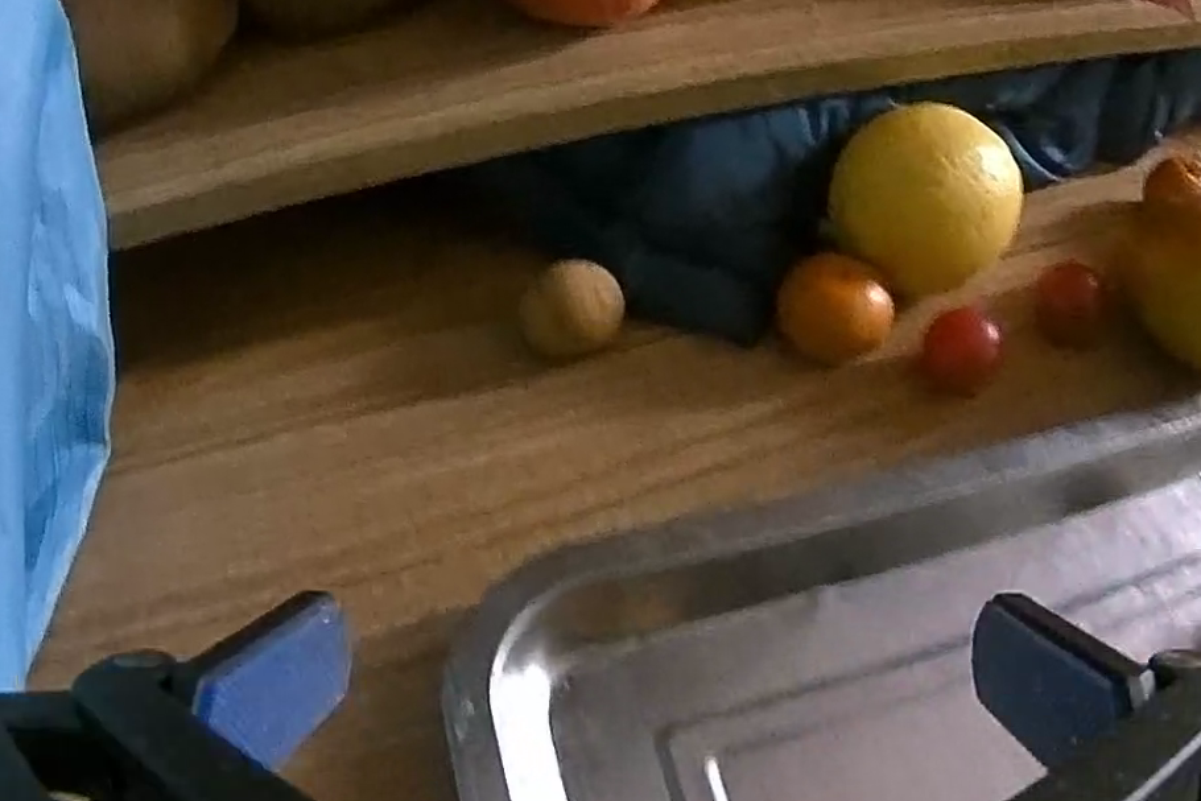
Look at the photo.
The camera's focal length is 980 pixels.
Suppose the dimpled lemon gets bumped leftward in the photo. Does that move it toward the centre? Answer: yes
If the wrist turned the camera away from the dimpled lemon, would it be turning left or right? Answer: left
